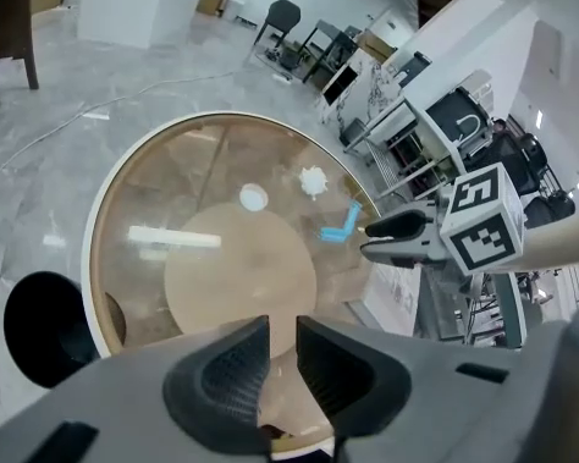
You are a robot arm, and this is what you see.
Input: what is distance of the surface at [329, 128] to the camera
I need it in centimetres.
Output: It's roughly 174.2 cm from the lens.
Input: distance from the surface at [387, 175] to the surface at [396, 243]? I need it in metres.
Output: About 1.564 m, straight-line.
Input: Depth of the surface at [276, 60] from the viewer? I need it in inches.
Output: Close to 74.7 in.
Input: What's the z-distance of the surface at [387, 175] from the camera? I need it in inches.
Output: About 59.1 in from the camera.
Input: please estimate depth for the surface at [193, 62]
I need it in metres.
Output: It's about 0.993 m away.
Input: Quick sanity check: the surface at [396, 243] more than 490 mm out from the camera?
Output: no
